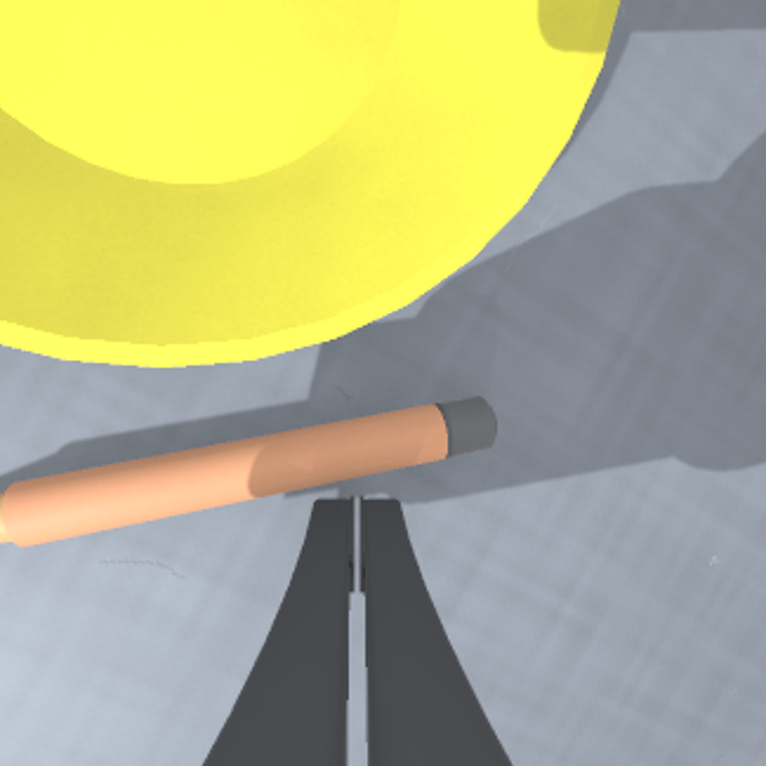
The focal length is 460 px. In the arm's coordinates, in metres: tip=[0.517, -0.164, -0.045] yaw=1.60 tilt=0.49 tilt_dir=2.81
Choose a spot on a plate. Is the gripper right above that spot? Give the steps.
Plate: at (149, 31)
Where the gripper would land: (350, 500)
Error right in the picture: about -0.035 m
Error up in the picture: about 0.081 m
Picture right, in the arm's axes = (cos(yaw), sin(yaw)) = (cos(1.60), sin(1.60)) = (-0.029, 1.000)
Picture up, in the arm's axes = (-sin(yaw), cos(yaw)) = (-1.000, -0.029)
Move = error right * picture right + error up * picture up = -0.035 * (-0.029, 1.000) + 0.081 * (-1.000, -0.029) = (-0.080, -0.037) m
Goal = tip + move = (0.517, -0.164) + (-0.080, -0.037) = (0.437, -0.201) m
Length of the move = sqrt((-0.080)^2 + (-0.037)^2) = 0.088 m
Lined up (within 0.02 m)? 0.088 >= 0.02, so no
